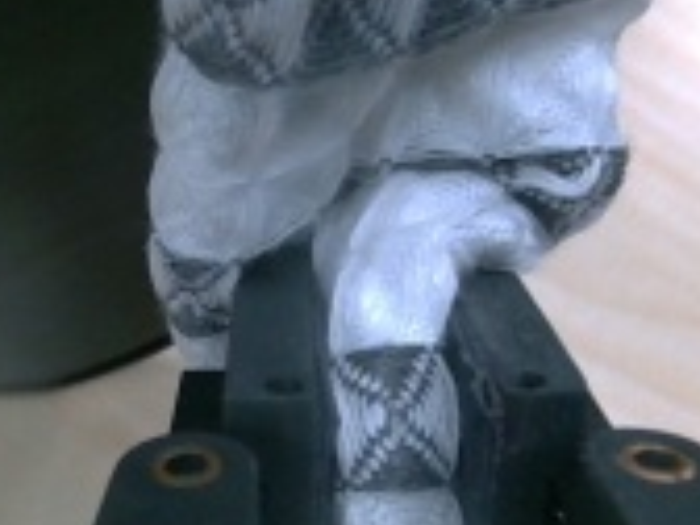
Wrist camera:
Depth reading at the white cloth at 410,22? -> The camera is 8 cm from the white cloth at 410,22.
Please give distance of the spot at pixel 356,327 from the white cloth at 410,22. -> Close to 3 cm.
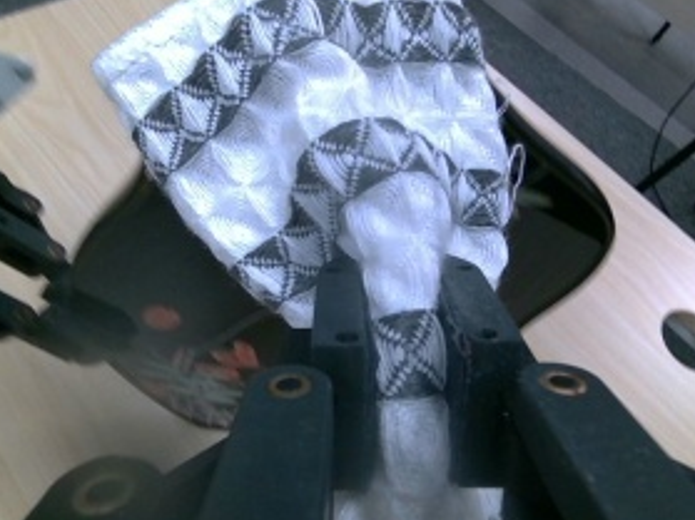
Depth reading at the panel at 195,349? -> The camera is 24 cm from the panel at 195,349.
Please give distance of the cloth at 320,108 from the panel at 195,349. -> Close to 17 cm.
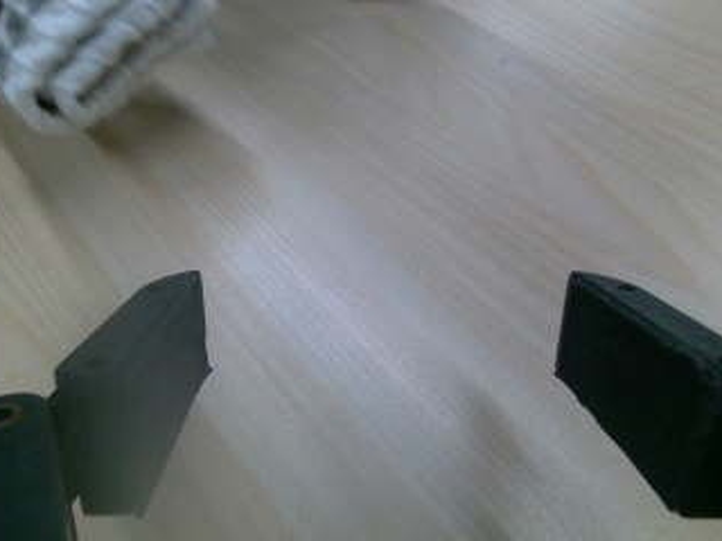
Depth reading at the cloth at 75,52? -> The camera is 13 cm from the cloth at 75,52.
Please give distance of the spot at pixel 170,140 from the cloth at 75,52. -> Close to 5 cm.
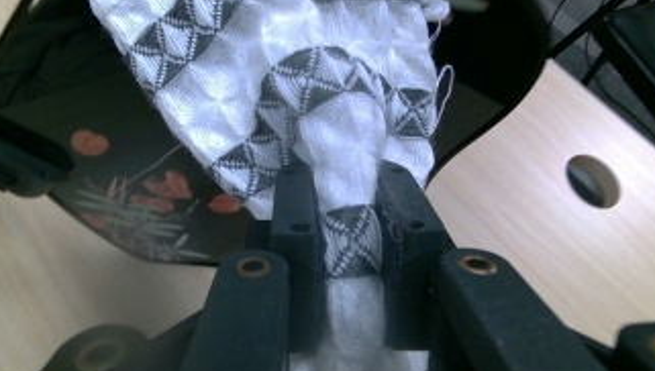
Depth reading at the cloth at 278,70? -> The camera is 9 cm from the cloth at 278,70.
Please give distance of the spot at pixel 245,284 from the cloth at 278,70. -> Close to 5 cm.
